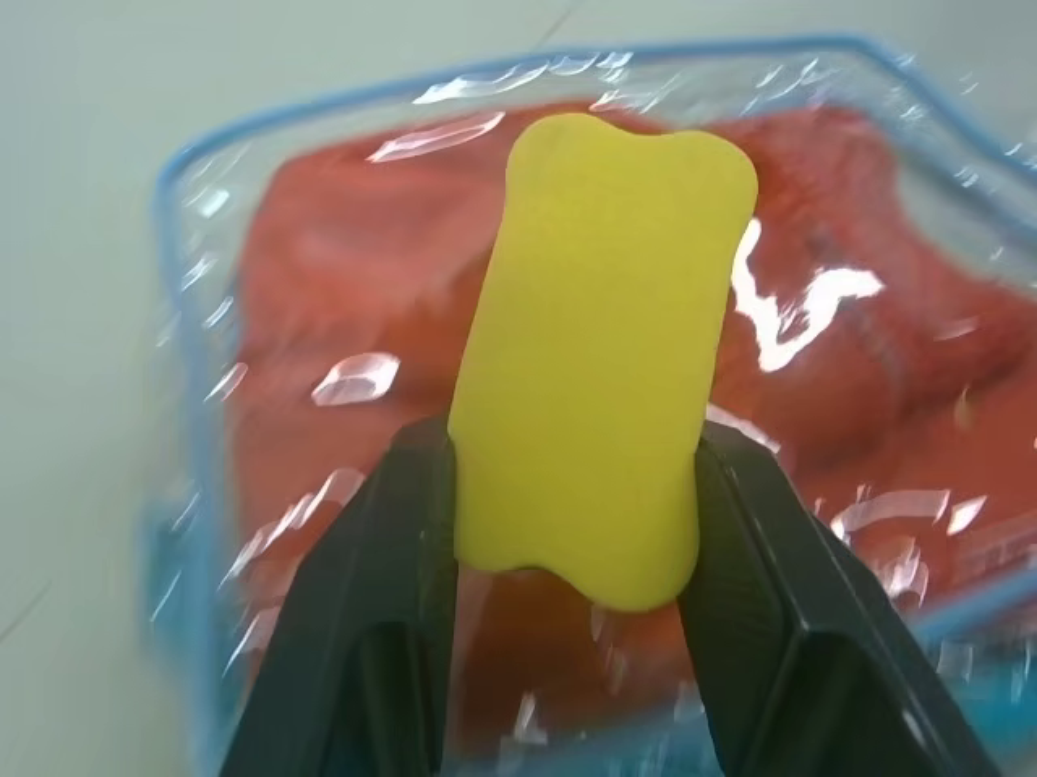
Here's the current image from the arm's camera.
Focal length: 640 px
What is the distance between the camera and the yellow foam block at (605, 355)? 8.7 cm
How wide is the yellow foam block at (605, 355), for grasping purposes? 3.5 cm
